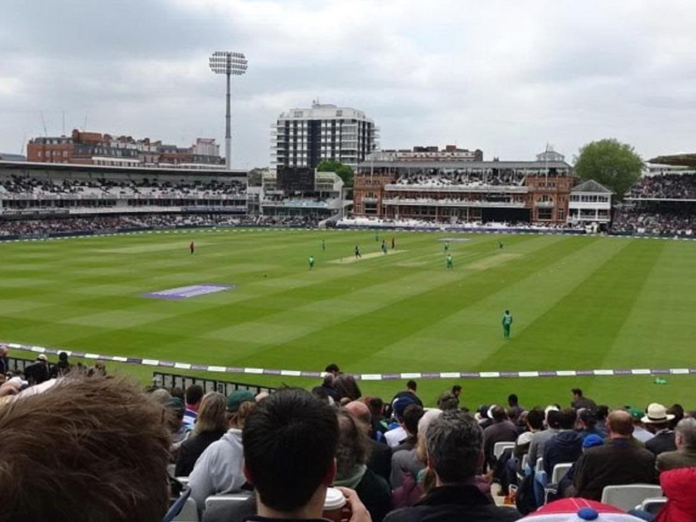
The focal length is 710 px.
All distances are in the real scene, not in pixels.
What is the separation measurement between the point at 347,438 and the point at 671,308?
33474mm

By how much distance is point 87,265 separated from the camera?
50468 mm

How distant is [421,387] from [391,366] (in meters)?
2.31

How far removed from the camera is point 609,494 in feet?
20.0

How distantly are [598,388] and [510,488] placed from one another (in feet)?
39.5

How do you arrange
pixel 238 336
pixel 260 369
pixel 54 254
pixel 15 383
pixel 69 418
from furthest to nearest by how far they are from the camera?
1. pixel 54 254
2. pixel 238 336
3. pixel 260 369
4. pixel 15 383
5. pixel 69 418

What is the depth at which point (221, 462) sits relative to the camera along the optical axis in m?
5.53

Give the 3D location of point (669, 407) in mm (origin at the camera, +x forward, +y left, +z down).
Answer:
(18363, -8281, 3770)

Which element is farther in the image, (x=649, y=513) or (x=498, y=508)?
(x=649, y=513)

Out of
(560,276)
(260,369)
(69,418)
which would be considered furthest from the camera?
(560,276)

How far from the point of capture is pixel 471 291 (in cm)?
3860

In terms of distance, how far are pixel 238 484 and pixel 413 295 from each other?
105 ft

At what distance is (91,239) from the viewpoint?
7651 centimetres

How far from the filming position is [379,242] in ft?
242

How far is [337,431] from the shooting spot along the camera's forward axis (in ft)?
9.62

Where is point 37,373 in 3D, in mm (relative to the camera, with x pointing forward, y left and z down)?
(14006, 6123, 2221)

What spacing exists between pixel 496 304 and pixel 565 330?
6268mm

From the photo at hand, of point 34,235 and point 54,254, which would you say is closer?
point 54,254

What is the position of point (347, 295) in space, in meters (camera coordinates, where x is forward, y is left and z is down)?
(36.92, 0.02, 1.81)

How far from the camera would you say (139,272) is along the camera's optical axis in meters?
46.5

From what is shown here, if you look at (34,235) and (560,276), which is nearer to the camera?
(560,276)

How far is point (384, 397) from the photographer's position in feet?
65.0

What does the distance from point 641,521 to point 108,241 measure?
74.9 m
